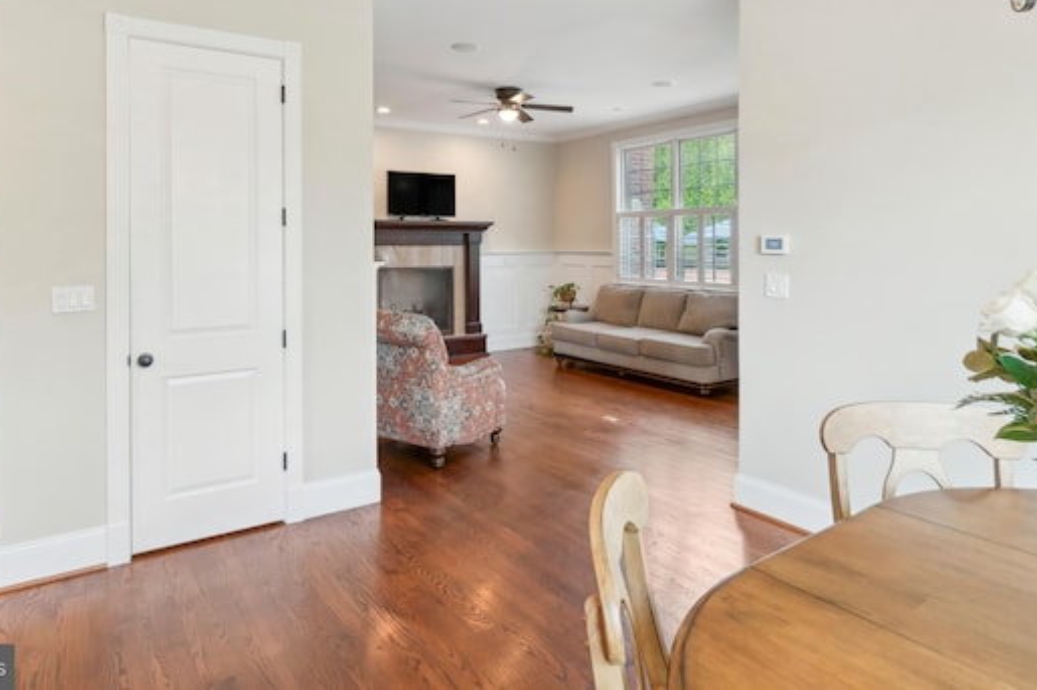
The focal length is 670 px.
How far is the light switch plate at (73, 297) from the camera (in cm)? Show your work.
Edges: (50, 300), (96, 298)
Physical span ~ 18.8 cm
Span in the image = sqrt((96 - 50)**2 + (300 - 298)**2) = 46 px
Depth = focal length * physical span / span in the image = 670 * 18.8 / 46 = 273.8 cm
